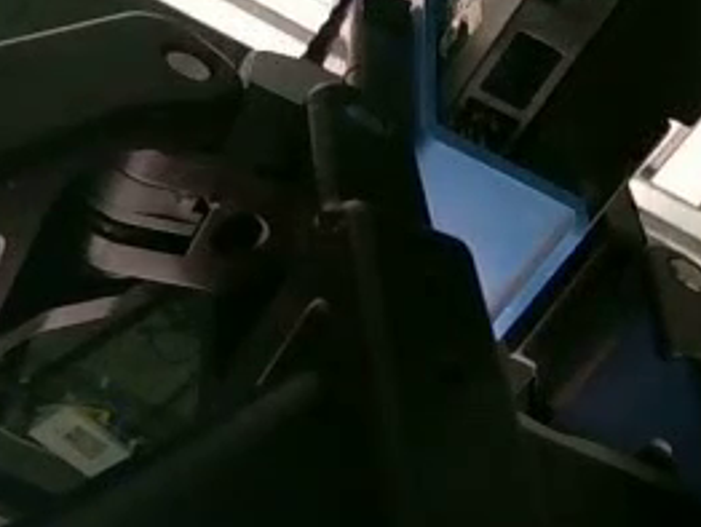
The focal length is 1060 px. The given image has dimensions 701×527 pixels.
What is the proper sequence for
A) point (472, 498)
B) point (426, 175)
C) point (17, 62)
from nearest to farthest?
point (472, 498), point (17, 62), point (426, 175)

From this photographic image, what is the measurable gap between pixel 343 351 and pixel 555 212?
0.150 feet

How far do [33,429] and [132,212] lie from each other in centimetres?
174.0

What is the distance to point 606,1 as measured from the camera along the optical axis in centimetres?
11.7

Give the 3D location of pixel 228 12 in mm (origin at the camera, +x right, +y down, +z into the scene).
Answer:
(-55, -114, 476)

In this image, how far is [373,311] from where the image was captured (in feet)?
0.288

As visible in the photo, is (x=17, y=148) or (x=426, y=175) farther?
(x=426, y=175)

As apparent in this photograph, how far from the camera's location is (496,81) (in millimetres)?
126

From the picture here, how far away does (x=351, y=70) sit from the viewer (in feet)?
0.443

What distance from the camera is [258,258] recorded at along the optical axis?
0.381ft

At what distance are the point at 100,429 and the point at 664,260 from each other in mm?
1713

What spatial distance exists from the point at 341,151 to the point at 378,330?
3.0 cm

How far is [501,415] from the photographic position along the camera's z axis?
84mm

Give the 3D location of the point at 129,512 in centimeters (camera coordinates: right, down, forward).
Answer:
(-1.4, 1.6, 7.2)

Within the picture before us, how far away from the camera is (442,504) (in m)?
0.074

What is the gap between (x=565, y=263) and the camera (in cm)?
13.3

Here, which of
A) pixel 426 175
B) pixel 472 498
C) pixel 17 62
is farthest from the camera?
pixel 426 175

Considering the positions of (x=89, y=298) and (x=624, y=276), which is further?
(x=624, y=276)

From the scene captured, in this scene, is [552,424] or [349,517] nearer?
[349,517]

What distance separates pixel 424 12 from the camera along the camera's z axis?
0.487ft

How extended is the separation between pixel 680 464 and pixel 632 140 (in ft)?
0.133

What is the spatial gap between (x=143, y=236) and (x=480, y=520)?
0.170 ft

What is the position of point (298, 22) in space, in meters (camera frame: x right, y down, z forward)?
(-0.024, -0.111, 0.481)
